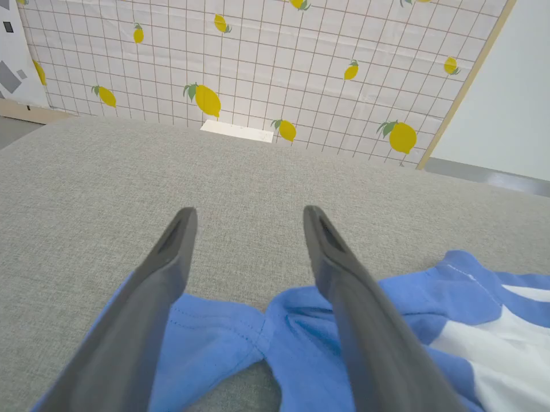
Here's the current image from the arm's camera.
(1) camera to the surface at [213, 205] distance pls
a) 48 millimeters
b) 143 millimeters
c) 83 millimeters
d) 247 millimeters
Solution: d
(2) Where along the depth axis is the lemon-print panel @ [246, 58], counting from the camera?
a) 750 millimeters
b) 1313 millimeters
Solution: a
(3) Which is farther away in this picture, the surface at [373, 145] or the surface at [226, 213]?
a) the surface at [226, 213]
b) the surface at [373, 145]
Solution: b
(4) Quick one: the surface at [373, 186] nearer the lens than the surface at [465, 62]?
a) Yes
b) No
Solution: a
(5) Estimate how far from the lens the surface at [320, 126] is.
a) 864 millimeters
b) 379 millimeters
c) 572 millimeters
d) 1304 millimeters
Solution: a
